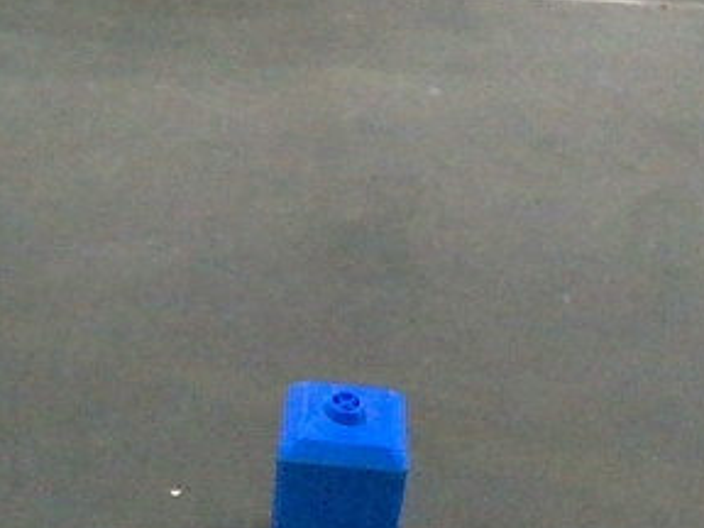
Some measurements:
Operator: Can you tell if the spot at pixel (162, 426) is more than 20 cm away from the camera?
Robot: yep
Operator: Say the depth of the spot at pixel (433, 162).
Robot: 79.8 cm
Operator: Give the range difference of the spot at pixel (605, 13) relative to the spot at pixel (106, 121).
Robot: 50.5 cm
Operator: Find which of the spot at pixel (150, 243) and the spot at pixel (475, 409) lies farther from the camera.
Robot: the spot at pixel (150, 243)
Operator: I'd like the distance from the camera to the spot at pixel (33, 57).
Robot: 97.9 cm
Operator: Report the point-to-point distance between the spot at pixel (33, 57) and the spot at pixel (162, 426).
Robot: 64.2 cm
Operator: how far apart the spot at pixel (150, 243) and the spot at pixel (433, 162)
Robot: 26.7 cm
